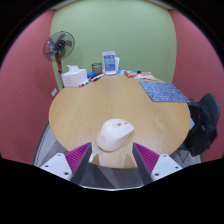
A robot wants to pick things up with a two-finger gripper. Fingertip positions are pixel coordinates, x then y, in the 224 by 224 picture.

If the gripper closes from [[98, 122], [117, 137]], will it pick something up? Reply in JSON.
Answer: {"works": false, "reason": "finger_hits_object"}

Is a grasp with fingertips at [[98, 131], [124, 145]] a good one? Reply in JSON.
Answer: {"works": true}

